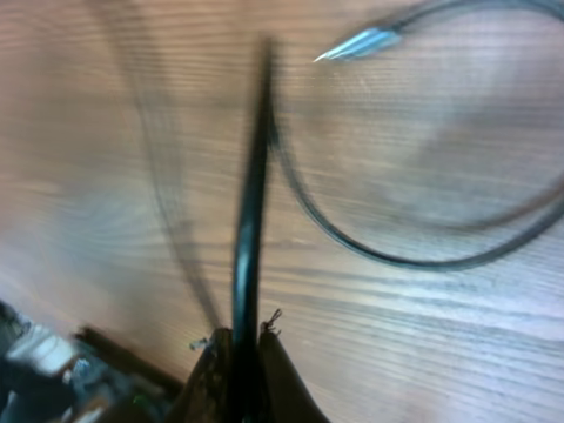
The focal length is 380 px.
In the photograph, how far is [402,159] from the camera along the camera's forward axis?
19.4 cm

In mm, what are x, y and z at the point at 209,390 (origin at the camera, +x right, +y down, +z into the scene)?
(-12, 30, 62)

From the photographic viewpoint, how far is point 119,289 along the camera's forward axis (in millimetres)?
393

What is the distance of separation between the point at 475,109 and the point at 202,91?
0.154 metres

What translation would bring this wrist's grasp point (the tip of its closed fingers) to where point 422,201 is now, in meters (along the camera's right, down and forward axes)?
(0.077, -0.039, 0.103)

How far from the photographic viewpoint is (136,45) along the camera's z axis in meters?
0.251

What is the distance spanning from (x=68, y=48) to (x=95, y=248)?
0.197 meters

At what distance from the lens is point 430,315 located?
0.721 feet

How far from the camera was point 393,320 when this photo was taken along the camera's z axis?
0.234 m

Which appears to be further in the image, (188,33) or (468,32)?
(188,33)

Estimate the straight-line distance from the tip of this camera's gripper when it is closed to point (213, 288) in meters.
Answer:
0.223

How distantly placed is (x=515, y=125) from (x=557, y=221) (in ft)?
0.151

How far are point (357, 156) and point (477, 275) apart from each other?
8.5cm

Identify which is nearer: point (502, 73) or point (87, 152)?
point (502, 73)

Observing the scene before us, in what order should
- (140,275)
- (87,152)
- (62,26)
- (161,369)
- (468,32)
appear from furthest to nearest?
(161,369) → (140,275) → (87,152) → (62,26) → (468,32)

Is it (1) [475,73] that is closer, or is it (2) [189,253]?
(1) [475,73]

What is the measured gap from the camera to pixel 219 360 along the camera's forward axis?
7.3 centimetres

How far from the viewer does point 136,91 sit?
26.8 cm

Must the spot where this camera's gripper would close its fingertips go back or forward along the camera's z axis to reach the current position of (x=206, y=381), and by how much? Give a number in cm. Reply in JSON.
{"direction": "back", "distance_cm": 2.9}

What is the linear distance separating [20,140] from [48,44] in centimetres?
13.5

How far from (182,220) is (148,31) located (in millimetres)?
137

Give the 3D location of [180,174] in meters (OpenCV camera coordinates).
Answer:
(-0.076, -0.027, 0.278)

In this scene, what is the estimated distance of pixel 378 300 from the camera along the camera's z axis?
0.233 meters

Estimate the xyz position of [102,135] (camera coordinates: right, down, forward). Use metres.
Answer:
(-0.150, -0.063, 0.308)

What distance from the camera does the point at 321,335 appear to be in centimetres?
26.9

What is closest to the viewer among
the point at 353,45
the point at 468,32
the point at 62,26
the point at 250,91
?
the point at 468,32

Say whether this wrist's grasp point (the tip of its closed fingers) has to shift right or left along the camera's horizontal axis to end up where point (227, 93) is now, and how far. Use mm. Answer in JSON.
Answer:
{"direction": "left", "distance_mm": 27}
